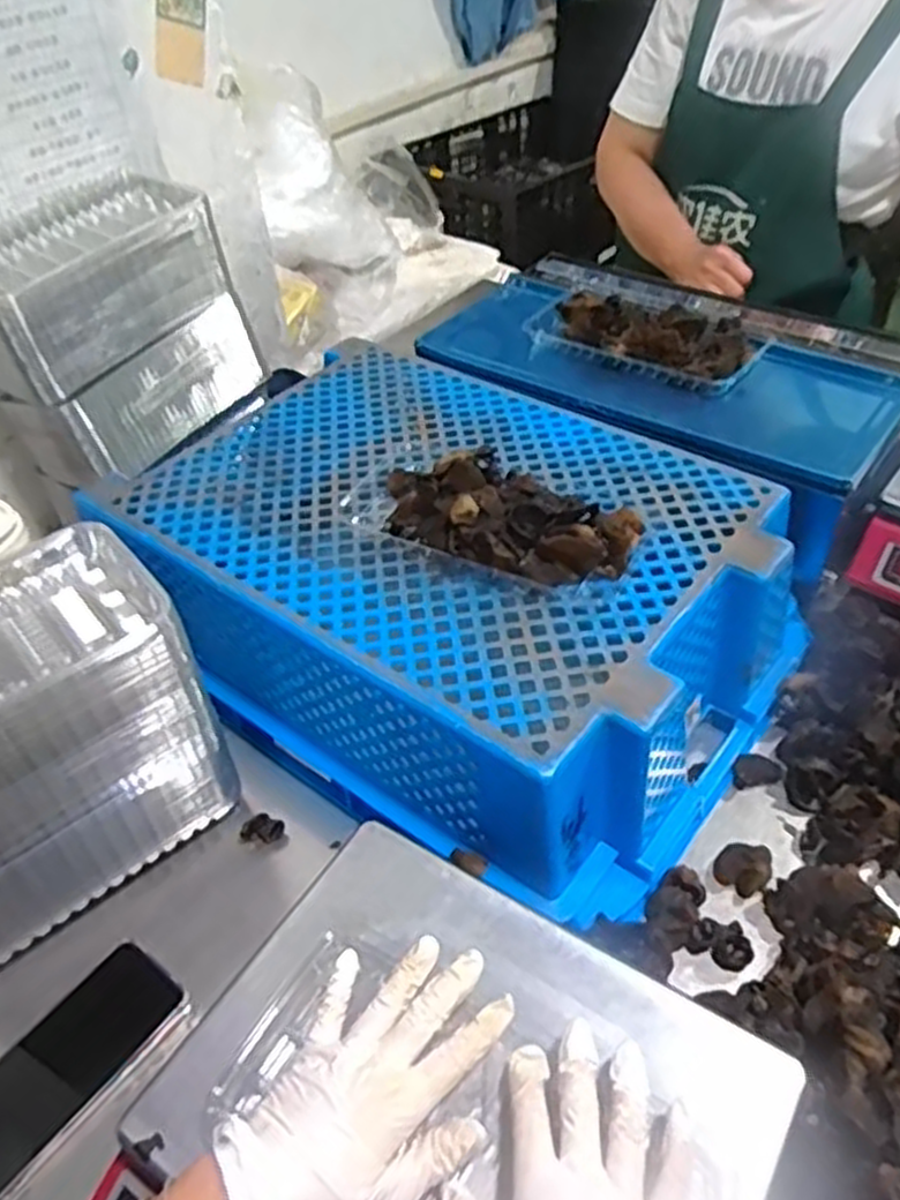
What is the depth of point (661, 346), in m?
0.864
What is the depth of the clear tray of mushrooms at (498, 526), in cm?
68.4
